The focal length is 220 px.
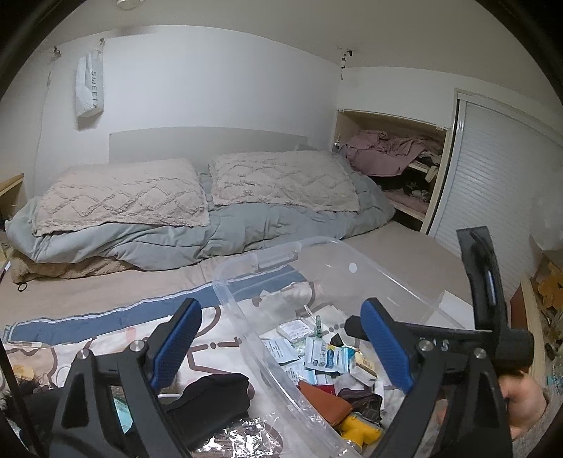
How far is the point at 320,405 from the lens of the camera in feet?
0.848

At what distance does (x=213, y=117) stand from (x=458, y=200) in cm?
131.0

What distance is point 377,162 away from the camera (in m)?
1.141

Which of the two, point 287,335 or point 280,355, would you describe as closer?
point 280,355

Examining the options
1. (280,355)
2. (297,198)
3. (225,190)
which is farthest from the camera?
(297,198)

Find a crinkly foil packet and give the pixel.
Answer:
(243, 440)

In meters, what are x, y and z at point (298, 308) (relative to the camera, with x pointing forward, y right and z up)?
(0.518, 0.047, -0.166)

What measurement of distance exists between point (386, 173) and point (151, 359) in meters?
1.316

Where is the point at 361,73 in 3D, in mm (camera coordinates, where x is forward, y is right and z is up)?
(1021, 540, 1104)

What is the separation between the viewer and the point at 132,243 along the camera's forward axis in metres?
0.546

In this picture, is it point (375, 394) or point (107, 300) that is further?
point (107, 300)

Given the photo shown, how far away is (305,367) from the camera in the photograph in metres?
0.339

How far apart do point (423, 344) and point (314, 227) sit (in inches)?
32.09

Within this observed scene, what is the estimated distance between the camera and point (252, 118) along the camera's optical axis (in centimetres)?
103.9

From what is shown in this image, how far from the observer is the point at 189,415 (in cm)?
20.6

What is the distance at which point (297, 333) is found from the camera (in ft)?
1.441

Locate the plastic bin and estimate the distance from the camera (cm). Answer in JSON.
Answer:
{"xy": [246, 338], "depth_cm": 22.3}

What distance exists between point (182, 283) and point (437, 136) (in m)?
1.452

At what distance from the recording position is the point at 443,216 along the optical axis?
0.889 metres

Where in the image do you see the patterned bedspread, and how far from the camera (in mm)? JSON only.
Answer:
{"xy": [219, 338], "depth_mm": 411}
